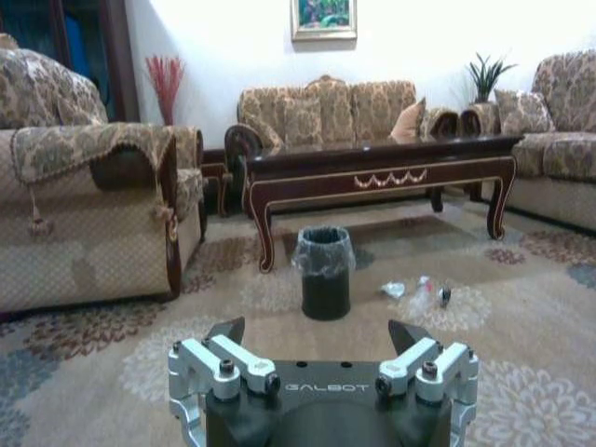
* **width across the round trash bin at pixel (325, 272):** 0.2m
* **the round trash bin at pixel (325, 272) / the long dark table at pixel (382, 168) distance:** 0.7m
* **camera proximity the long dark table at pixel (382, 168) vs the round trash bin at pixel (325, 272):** The round trash bin
